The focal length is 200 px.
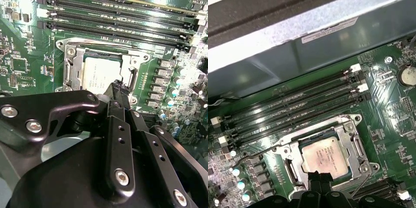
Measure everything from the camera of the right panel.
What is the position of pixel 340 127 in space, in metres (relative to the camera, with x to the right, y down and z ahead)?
(0.029, 0.024, 0.204)

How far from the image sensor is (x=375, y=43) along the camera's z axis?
0.19 metres

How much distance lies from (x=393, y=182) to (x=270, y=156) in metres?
0.13

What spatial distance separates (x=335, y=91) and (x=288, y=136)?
0.07 meters

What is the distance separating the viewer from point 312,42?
0.361 feet

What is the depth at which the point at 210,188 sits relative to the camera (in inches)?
8.23

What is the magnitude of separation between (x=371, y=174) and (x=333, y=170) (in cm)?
4.1

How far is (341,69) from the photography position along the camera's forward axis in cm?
20.6

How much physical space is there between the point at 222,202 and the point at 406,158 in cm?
20.4

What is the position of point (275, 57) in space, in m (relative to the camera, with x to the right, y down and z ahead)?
(-0.021, -0.026, 0.111)

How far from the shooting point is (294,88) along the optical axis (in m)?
0.21

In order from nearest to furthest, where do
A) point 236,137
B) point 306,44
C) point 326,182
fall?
point 306,44, point 326,182, point 236,137

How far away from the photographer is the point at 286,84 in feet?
0.68

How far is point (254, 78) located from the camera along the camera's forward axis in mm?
154

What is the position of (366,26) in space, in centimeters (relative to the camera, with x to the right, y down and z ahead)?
(3.3, -4.7, 11.9)

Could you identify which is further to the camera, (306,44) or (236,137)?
(236,137)

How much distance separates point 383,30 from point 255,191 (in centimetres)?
19.8

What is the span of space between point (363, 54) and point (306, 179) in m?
0.14

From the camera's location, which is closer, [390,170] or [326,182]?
[326,182]

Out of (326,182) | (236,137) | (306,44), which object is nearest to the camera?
(306,44)

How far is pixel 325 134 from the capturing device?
20.5 cm

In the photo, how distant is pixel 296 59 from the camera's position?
0.440ft
